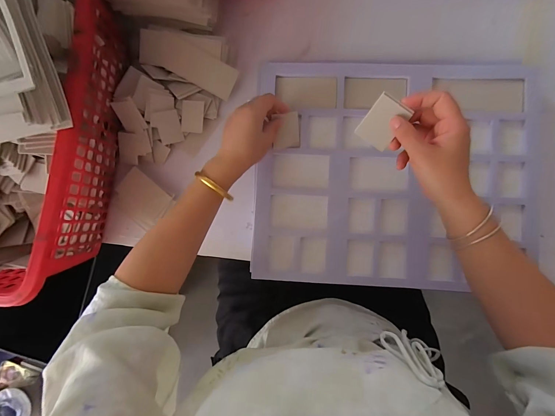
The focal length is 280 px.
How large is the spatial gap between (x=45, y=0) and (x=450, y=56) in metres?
0.573

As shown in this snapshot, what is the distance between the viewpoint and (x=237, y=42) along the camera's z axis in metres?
0.504

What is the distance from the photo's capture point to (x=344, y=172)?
44.7cm

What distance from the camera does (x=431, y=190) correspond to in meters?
0.308

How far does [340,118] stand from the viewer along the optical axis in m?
0.450

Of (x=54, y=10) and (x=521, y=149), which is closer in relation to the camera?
(x=54, y=10)

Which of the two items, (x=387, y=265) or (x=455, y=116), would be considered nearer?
(x=455, y=116)

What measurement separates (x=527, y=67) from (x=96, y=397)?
68.6 cm

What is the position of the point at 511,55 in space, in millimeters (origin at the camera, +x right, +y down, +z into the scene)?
(377, -245, 450)

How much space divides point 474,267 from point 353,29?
1.401 feet

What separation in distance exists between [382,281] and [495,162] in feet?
0.824

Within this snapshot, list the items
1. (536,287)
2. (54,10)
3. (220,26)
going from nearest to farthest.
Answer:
(536,287), (54,10), (220,26)

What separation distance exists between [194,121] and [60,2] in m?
0.213

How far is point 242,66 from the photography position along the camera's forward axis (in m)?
0.492

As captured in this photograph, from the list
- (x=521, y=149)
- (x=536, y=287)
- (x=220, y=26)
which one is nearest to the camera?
(x=536, y=287)

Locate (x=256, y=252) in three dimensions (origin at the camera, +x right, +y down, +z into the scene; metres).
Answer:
(-0.033, 0.071, 0.451)

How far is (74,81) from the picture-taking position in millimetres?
365

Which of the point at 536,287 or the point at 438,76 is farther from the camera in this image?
the point at 438,76

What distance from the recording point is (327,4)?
0.502 m

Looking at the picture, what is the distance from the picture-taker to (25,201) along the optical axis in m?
0.429

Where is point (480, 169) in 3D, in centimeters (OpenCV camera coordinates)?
(31.7, -6.0, 43.6)

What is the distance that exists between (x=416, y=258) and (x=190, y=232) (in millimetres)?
329

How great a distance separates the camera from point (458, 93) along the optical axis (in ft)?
1.447
